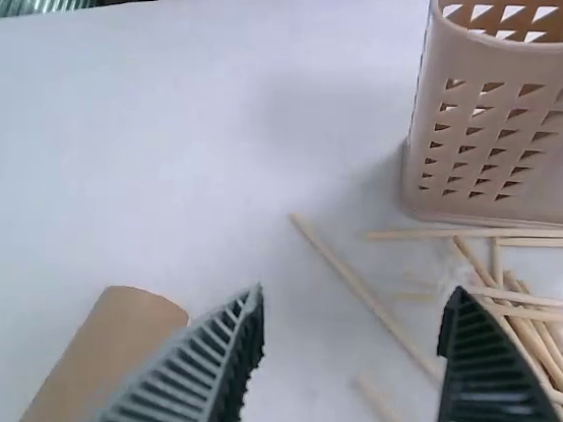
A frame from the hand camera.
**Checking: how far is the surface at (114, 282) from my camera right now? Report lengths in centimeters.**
32.2 centimeters

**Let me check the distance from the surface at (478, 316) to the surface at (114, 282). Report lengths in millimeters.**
268 millimeters

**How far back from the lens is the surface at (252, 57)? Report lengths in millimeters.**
411 millimeters

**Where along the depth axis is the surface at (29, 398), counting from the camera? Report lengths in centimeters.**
29.1 centimeters

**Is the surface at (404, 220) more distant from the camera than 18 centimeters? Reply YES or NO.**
YES

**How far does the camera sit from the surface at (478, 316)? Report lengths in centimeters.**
11.1 centimeters

